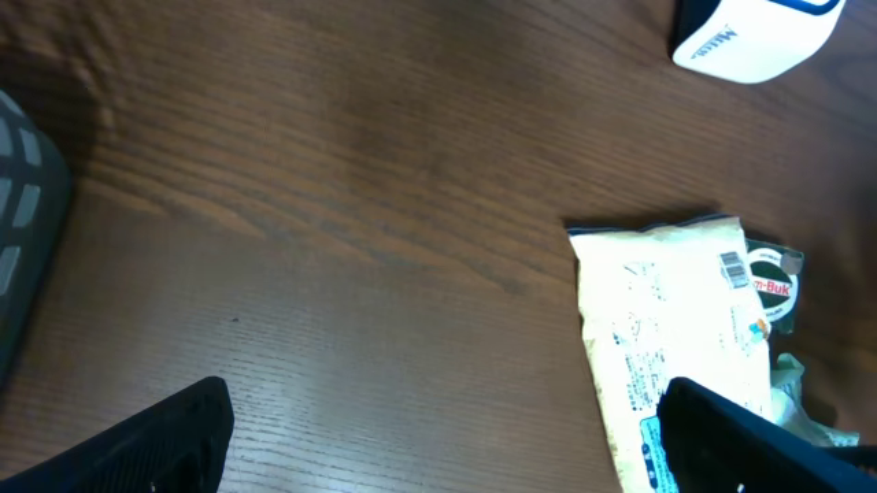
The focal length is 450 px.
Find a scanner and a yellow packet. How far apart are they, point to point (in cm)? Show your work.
Scanner: at (748, 33), depth ≈ 29.5 cm
Yellow packet: at (658, 329), depth ≈ 29.9 cm
Offset across the image ≈ 20.8 cm
Depth offset = 29.9 - 29.5 = 0.4 cm
Distance = √(offset across the image² + depth offset²) = √(20.8² + 0.4²) = 20.8 cm
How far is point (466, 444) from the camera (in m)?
0.309
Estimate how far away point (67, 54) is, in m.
0.262
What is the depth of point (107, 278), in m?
0.266
